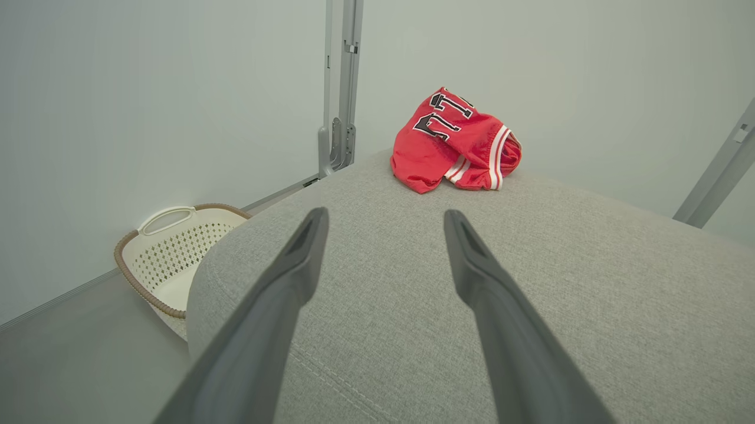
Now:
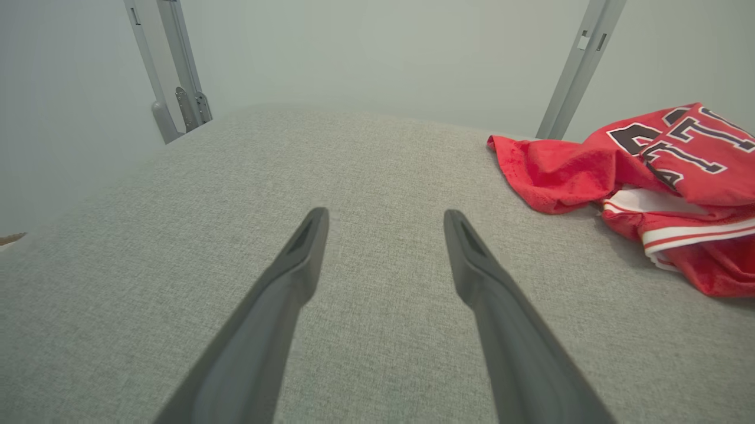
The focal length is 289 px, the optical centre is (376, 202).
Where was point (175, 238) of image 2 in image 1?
[389, 234]
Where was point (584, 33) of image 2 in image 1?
[743, 126]
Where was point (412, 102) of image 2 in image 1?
[540, 162]
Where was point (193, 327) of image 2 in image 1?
[414, 298]
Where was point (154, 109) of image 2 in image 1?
[320, 132]
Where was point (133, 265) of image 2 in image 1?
[365, 245]
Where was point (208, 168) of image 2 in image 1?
[399, 189]
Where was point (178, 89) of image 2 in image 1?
[335, 119]
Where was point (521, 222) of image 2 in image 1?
[675, 292]
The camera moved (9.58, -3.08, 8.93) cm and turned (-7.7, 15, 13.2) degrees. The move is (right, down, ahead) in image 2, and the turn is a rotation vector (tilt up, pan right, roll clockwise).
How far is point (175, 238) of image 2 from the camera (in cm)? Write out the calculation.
Match in image 1: (389, 234)
Lens distortion: small
Without the rotation = (389, 234) rotated by (7.7, -15, -13.2) degrees = (316, 200)
Parallax in x = 316 − 175 = 141 px
Pixels from centre = 316 − 376 = -60 px
Depth = (focal length × move right − pixels from centre × move ahead) / parallax = (289 × 9.58 − (-60) × 8.93) / 141 = (2768.62 − (-535.8)) / 141 = 3304.42 / 141 = 23.4 cm
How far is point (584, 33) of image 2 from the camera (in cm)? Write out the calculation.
Match in image 1: (743, 126)
Lens distortion: too large to triangulate
Depth ≈ 59.5 cm
